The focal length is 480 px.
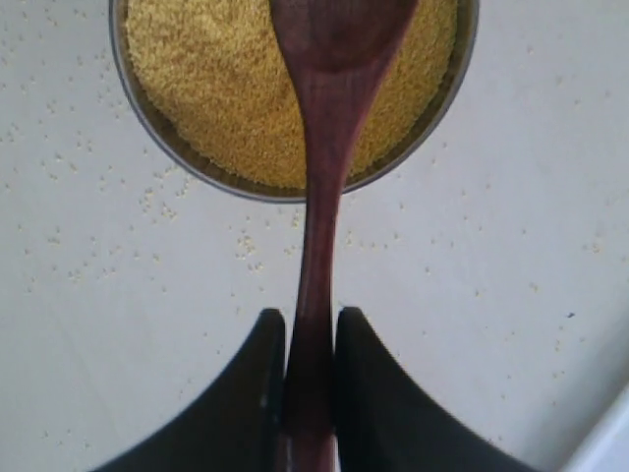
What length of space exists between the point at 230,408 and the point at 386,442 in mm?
24

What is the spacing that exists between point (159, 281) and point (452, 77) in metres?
0.187

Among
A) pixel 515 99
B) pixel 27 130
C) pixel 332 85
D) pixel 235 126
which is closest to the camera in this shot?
pixel 332 85

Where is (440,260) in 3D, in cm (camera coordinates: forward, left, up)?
(26.0, -6.9, -2.4)

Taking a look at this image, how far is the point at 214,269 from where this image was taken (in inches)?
10.61

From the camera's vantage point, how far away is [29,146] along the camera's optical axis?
266mm

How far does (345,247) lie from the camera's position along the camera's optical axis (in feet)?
0.861

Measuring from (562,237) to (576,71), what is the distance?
0.083m

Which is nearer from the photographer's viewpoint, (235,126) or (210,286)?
(235,126)

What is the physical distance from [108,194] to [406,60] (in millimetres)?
173

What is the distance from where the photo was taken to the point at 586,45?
239mm

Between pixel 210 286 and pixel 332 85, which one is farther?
pixel 210 286

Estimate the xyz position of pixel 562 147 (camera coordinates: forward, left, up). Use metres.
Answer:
(0.247, -0.127, 0.034)

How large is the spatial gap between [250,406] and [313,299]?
0.100 feet

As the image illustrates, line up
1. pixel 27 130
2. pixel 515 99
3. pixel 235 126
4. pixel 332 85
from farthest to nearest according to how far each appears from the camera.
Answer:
pixel 27 130 → pixel 515 99 → pixel 235 126 → pixel 332 85

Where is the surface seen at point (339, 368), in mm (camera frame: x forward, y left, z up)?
(101, -6, -32)

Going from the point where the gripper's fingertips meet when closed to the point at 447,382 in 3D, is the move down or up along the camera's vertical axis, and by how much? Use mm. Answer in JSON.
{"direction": "down", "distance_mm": 60}

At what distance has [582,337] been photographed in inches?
10.24

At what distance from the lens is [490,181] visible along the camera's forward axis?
252mm

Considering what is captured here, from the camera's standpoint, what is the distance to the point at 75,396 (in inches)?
11.23

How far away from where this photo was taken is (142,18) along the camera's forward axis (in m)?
0.196

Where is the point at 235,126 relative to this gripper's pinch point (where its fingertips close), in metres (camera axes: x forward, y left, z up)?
(0.090, 0.033, 0.070)

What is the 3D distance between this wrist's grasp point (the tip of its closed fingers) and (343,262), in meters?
0.145

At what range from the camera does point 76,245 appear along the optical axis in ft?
0.894

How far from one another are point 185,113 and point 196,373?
15.2 cm

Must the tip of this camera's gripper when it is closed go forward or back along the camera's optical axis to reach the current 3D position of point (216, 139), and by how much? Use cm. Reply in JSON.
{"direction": "forward", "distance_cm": 9.1}

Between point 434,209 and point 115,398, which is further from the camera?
point 115,398
